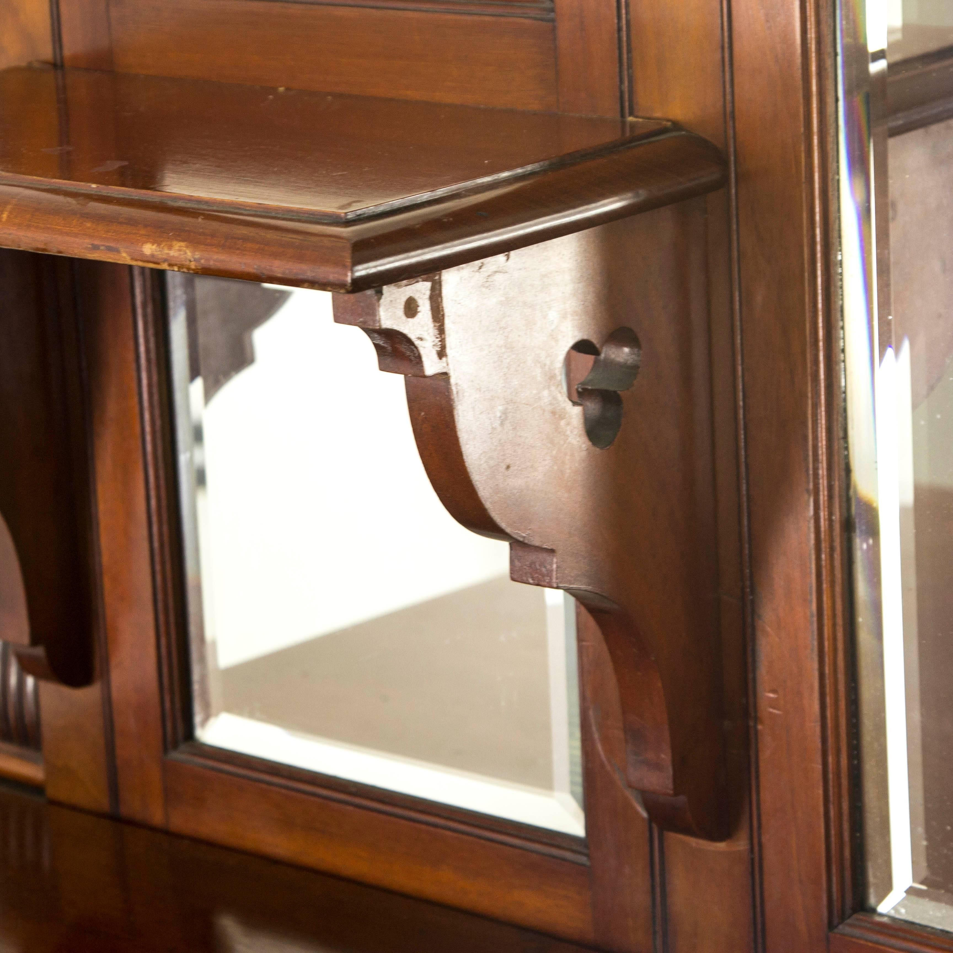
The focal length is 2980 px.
Q: The length of the carved keyhole cutout near (602,382) is what? Answer in inches.
A: Approximately 1.8 inches.
Q: Actual length of the mirror glass near (353,575), please. Answer in inches.
A: Approximately 12.3 inches.
Q: So how far away from us is the carved keyhole cutout near (602,382) in this picture? Answer in inches.
A: Approximately 46.5 inches.
Q: I'd like to know the distance between the mirror glass near (353,575) and the carved keyhole cutout near (602,382). Answer in inches.
A: Approximately 9.7 inches.
